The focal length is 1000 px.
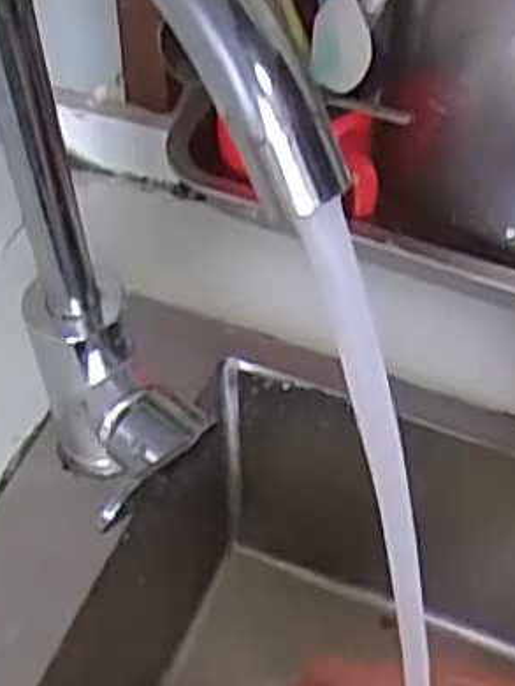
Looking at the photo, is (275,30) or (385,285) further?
(385,285)

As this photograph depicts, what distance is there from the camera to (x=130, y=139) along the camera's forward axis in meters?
0.651

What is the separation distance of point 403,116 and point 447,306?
0.120 m

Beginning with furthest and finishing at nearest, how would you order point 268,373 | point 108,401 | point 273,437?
point 273,437
point 268,373
point 108,401

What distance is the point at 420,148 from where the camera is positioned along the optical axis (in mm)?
565

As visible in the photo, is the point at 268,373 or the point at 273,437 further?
the point at 273,437

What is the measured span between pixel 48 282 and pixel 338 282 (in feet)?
0.681

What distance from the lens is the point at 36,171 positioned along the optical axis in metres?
0.394

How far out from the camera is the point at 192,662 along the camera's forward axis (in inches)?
25.44

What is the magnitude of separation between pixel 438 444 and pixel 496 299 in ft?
0.294

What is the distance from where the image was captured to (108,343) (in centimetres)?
46.3

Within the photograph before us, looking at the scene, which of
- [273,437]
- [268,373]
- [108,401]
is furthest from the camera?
[273,437]

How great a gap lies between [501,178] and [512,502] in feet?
0.593

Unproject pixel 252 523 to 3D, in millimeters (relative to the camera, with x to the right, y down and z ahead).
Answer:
(-4, 138, 756)

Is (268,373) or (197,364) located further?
(197,364)

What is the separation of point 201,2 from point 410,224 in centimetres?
36.1

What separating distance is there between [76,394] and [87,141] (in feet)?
0.809

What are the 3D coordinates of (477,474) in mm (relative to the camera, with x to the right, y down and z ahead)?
(125, 75, 566)

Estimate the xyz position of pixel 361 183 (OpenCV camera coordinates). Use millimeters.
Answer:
(55, -84, 549)

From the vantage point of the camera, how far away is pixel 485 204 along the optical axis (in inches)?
21.46

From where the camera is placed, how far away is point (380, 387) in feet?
0.943

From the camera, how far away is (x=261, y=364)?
573mm

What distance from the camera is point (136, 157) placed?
66.0 centimetres
